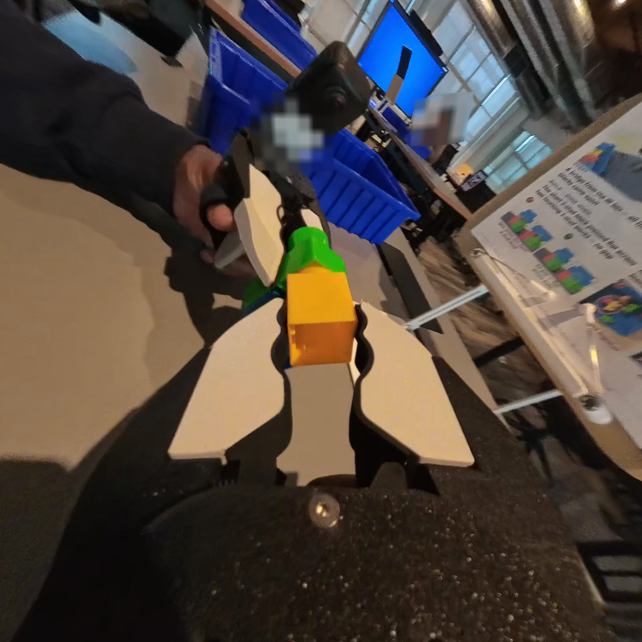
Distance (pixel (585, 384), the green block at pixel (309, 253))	26.3 centimeters
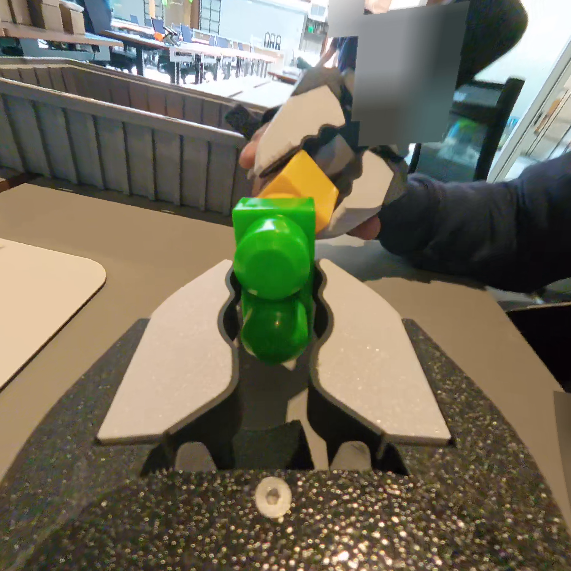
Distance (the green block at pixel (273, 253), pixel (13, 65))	56.6 centimeters
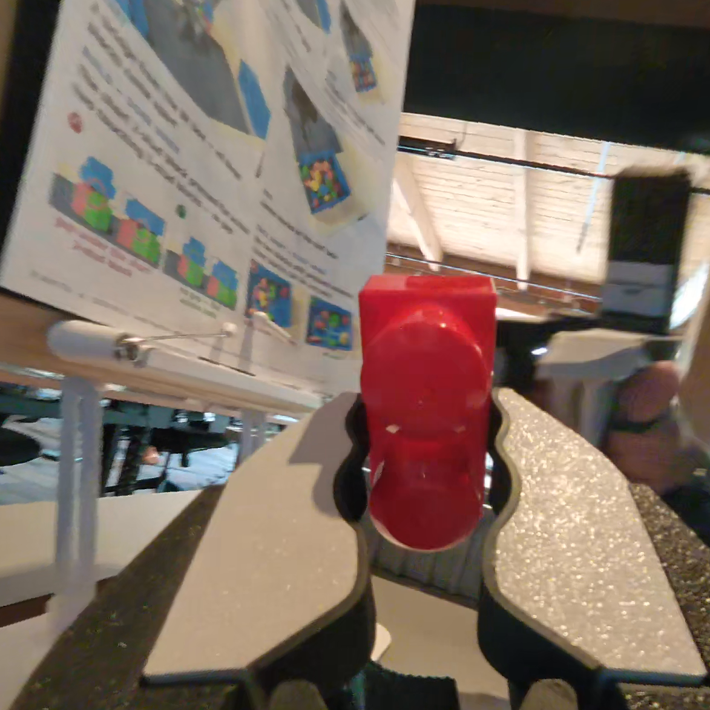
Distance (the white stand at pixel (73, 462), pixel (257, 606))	20.7 centimeters
